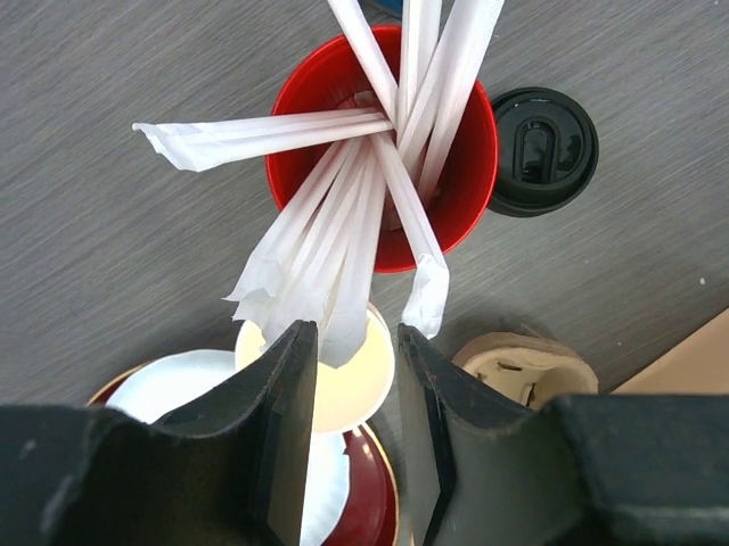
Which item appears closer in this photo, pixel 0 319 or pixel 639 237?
pixel 639 237

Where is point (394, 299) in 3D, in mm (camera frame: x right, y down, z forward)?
(24, 20, 369)

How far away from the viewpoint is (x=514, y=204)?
1.011 ft

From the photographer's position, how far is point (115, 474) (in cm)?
3.5

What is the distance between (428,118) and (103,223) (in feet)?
0.960

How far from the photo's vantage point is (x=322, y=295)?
182mm

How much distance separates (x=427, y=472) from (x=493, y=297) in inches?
11.80

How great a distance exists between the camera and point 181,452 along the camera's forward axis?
0.045m

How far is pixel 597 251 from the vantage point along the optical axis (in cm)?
35.5

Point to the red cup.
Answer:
(465,188)

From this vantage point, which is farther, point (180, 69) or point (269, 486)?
point (180, 69)

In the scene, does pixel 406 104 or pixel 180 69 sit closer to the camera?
pixel 406 104

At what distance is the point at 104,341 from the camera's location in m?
0.385

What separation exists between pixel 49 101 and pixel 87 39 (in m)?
0.057

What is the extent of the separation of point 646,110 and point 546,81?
79 millimetres

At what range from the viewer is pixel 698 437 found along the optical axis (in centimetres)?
3.3

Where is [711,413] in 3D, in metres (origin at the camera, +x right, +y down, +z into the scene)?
(0.027, 0.011, 0.034)

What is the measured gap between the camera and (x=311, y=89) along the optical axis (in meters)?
0.214
